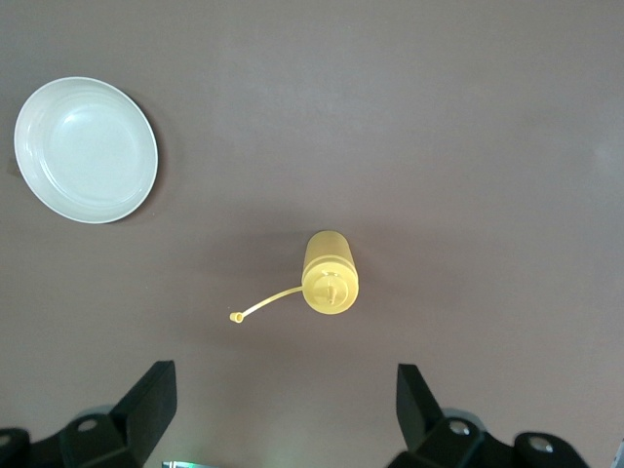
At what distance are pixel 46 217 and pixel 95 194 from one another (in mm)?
92

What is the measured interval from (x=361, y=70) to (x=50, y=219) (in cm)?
51.0

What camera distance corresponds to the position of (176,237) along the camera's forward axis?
0.571 metres

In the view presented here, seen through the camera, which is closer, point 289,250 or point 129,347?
point 289,250

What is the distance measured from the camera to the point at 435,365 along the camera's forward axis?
61.3 cm

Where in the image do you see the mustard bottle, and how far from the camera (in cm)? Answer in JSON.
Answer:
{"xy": [329, 273], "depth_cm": 40.6}

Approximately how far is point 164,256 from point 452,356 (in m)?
0.485

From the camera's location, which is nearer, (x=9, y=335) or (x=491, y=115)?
(x=491, y=115)

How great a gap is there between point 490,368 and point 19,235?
30.43 inches

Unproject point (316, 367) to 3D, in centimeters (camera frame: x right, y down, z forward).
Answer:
(0.3, 21.5, 61.6)

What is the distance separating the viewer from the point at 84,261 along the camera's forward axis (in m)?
0.581

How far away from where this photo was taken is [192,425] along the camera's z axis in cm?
64.3

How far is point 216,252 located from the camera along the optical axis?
0.575 meters

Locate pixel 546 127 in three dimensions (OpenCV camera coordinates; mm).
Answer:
(330, -154, 531)

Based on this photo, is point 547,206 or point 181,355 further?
point 181,355

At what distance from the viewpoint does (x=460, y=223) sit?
562 millimetres

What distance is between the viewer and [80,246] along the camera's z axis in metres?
0.576

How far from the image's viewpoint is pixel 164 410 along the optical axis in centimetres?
14.0
